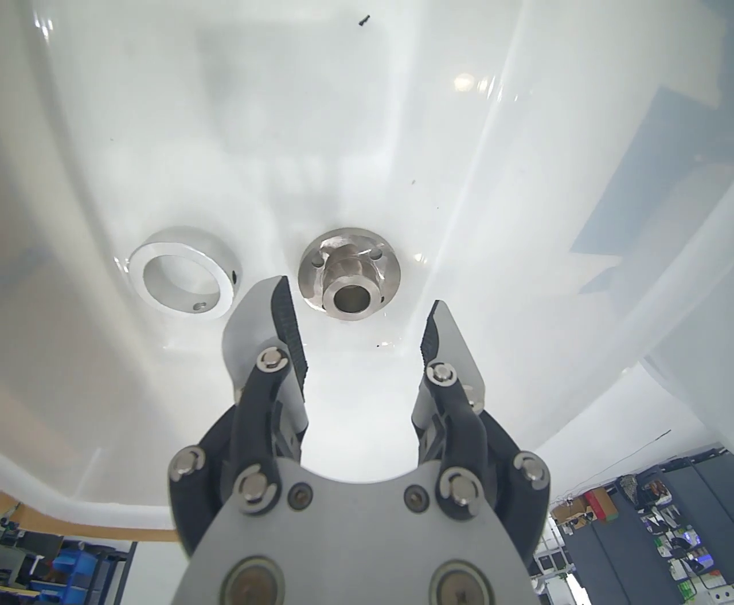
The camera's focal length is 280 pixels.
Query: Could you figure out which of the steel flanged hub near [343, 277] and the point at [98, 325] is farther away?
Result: point at [98, 325]
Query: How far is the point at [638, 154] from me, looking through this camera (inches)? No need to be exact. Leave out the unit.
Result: 5
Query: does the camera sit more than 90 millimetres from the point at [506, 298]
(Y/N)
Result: Y.
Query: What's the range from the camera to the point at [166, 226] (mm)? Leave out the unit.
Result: 129
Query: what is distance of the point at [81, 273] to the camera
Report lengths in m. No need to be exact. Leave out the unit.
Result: 0.14
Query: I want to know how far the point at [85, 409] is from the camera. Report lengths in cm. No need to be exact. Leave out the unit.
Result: 16
